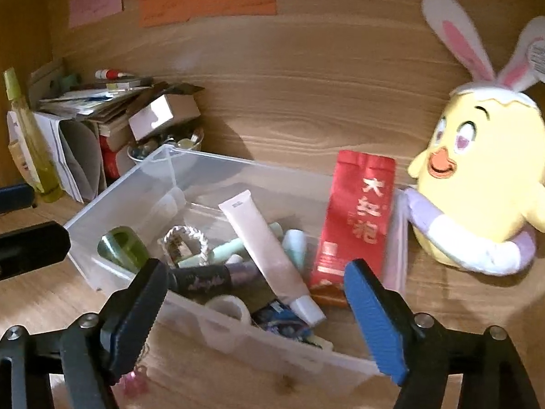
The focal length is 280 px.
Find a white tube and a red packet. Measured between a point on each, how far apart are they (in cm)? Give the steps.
White tube: at (264, 240), depth ≈ 24.3 cm
Red packet: at (355, 222), depth ≈ 22.4 cm
Offset in the image plane ≈ 7.8 cm
Depth offset = 24.3 - 22.4 = 1.9 cm
Total distance = √(offset in the image plane² + depth offset²) = √(7.8² + 1.9²) = 8.0 cm
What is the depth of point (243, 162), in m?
0.272
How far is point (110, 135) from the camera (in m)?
0.338
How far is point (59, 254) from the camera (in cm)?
10.2
